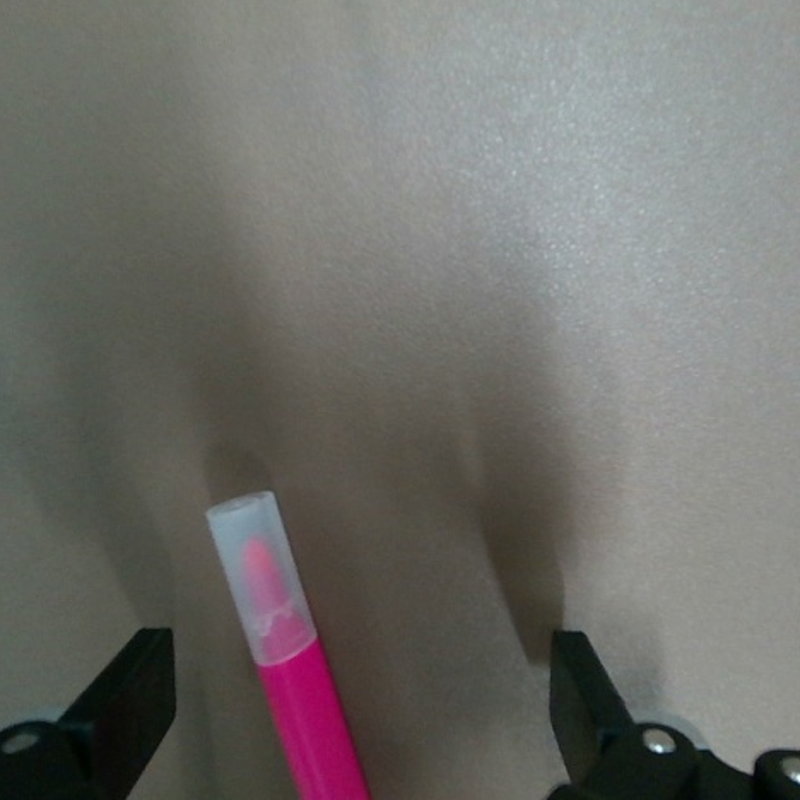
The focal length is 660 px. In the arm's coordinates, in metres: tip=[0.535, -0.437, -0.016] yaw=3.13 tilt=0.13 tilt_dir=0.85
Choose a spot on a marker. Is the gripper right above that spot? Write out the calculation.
Marker: pixel (247, 525)
Where the gripper would land: (363, 647)
Gap right in the image ≈ -0.020 m
Gap up in the image ≈ 0.040 m
Image right, in the arm's axes = (cos(yaw), sin(yaw)) = (cos(3.13), sin(3.13)) = (-1.000, 0.012)
Image up, in the arm's axes = (-sin(yaw), cos(yaw)) = (-0.012, -1.000)
Move = gap right × image right + gap up × image up = -0.020 × (-1.000, 0.012) + 0.040 × (-0.012, -1.000) = (0.020, -0.040) m
Target = tip + move = (0.535, -0.437) + (0.020, -0.040) = (0.555, -0.477) m
Length of the move = √(0.020² + (-0.040)²) = 0.045 m
Lined up (within 0.02 m)? 0.045 ≥ 0.02, so no
